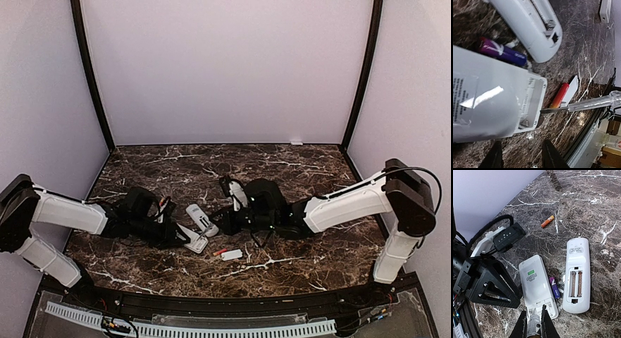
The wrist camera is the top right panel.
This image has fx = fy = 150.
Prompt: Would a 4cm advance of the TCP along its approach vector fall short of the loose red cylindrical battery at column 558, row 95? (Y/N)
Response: Y

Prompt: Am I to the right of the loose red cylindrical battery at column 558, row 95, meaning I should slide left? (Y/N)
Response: N

